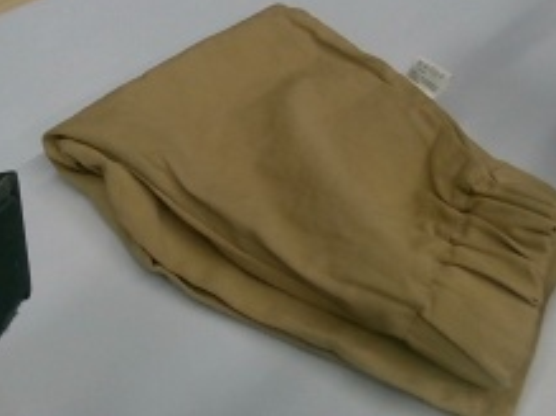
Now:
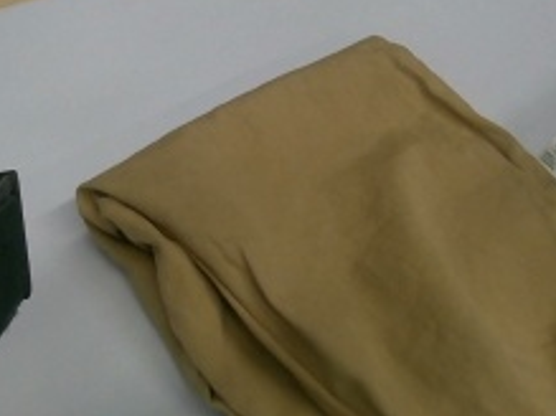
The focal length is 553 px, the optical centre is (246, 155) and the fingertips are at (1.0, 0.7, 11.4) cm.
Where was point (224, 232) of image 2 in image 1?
[151, 148]
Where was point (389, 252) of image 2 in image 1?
[280, 150]
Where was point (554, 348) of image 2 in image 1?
[414, 205]
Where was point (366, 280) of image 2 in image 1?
[265, 173]
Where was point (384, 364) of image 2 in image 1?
[275, 222]
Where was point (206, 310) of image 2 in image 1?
[143, 204]
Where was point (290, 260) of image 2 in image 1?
[208, 167]
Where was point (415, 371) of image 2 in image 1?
[297, 223]
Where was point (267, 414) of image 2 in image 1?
[195, 269]
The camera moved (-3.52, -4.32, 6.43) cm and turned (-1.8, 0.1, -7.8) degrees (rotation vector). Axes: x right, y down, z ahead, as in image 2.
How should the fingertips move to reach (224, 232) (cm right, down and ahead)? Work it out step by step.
Same point in image 1: (151, 148)
Lens distortion: small
Without the rotation = (151, 148) rotated by (1.8, -0.1, 7.8) degrees = (153, 118)
Shift in y = 118 - 232 = -114 px
Pixels from centre = 118 - 155 = -37 px
Depth = (focal length * move down - pixels from centre * move ahead) / shift = (553 * (-4.32) - (-37) * 6.43) / (-114) = (-2388.96 - (-237.91)) / (-114) = -2151.05 / (-114) = 18.9 cm
Right of the camera = (x - centre x) * depth / focal length = (224 - 246) * 18.9 / 553 = -0.8 cm
Down from the camera = (y - centre y) * depth / focal length = (232 - 155) * 18.9 / 553 = 2.6 cm
From the fingertips = (right, down, depth) - fingertips = (-0.8, 2.6, 18.9) - (1.0, 0.7, 11.4) = (-1.8, 1.9, 7.5) cm
If I closed now, would that point be between the fingertips? no
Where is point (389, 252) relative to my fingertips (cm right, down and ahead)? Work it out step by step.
Same point in image 1: (280, 150)
Lens distortion: small
Without the rotation = (280, 150) rotated by (1.8, -0.1, 7.8) degrees = (281, 137)
Shift in y = 137 - 252 = -115 px
Pixels from centre = 137 - 155 = -18 px
Depth = (focal length * move down - pixels from centre * move ahead) / shift = (553 * (-4.32) - (-18) * 6.43) / (-115) = (-2388.96 - (-115.74)) / (-115) = -2273.22 / (-115) = 19.8 cm
Right of the camera = (x - centre x) * depth / focal length = (389 - 246) * 19.8 / 553 = 5.1 cm
Down from the camera = (y - centre y) * depth / focal length = (252 - 155) * 19.8 / 553 = 3.5 cm
From the fingertips = (right, down, depth) - fingertips = (5.1, 3.5, 19.8) - (1.0, 0.7, 11.4) = (4.1, 2.8, 8.4) cm
If I closed now, would that point be between the fingertips? no
